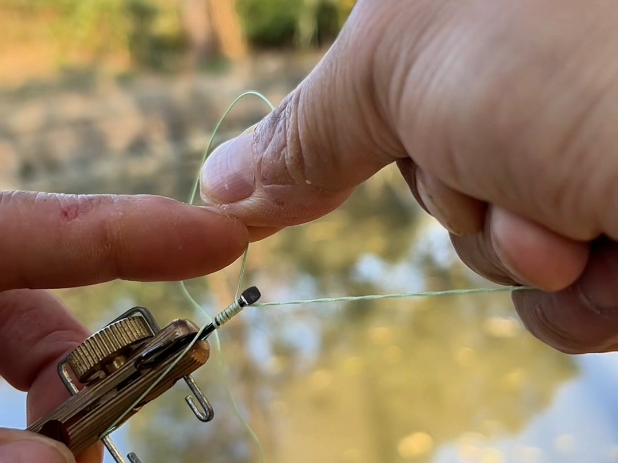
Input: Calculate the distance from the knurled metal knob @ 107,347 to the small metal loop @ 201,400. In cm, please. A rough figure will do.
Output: roughly 2 centimetres
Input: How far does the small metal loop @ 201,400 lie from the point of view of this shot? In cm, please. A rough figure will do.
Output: roughly 18 centimetres
